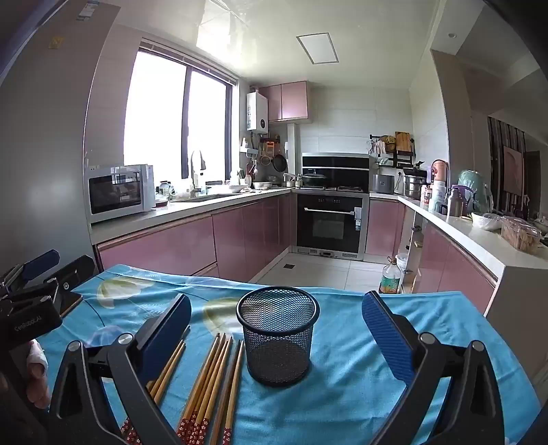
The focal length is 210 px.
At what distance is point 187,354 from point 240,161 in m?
2.41

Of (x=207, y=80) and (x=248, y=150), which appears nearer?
(x=207, y=80)

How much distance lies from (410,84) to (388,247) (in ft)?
7.11

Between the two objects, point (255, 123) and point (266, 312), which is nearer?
point (266, 312)

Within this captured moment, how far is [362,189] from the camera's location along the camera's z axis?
2.42 m

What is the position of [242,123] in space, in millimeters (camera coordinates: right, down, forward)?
(-404, -1408, 2314)

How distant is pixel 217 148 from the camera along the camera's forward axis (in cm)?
223.7

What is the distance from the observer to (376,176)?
2.10 meters

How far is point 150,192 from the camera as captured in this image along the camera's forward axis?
958mm

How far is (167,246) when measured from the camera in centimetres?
92.3

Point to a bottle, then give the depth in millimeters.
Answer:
[389,277], 1515 millimeters

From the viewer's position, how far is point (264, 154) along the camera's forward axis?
2.74 m

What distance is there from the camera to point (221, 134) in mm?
2254

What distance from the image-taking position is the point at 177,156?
168.4cm

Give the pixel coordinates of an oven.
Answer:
(329, 219)

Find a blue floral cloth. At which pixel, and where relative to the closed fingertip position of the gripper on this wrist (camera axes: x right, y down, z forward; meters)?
(343, 394), offset (0.079, 0.148, 0.057)

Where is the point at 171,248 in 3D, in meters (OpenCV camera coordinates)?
(-0.510, 0.057, 0.949)

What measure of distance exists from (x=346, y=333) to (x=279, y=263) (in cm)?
204.9

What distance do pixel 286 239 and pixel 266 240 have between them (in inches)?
23.00

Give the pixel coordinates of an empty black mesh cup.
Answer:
(277, 334)

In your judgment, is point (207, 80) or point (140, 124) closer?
point (140, 124)
